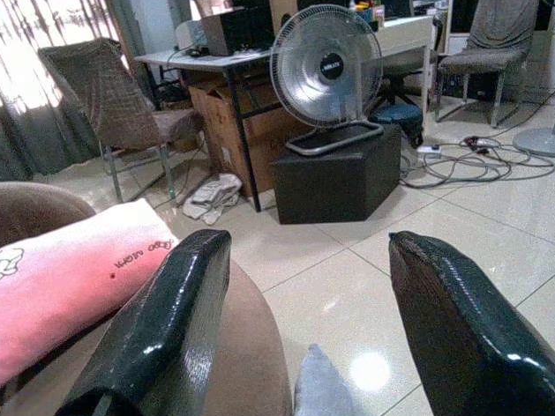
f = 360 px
Q1. depth of the surface at x=398, y=403
A1. Roughly 32.8 in.

Q2. What's the depth of the surface at x=236, y=401 in this frame?
A2. Roughly 19.5 in.

Q3. Which is the more distant of the surface at x=74, y=287 and the surface at x=376, y=364?
A3. The surface at x=376, y=364.

Q4. Looking at this photo, would you say the surface at x=122, y=274 is nearer to the camera than the surface at x=48, y=200? (yes/no)
A4. Yes.

Q5. What's the depth of the surface at x=60, y=308 in this frame?
A5. Roughly 23.2 in.

Q6. Next, the distance between the surface at x=48, y=200 and the surface at x=236, y=401.
A6. Roughly 24.7 in.

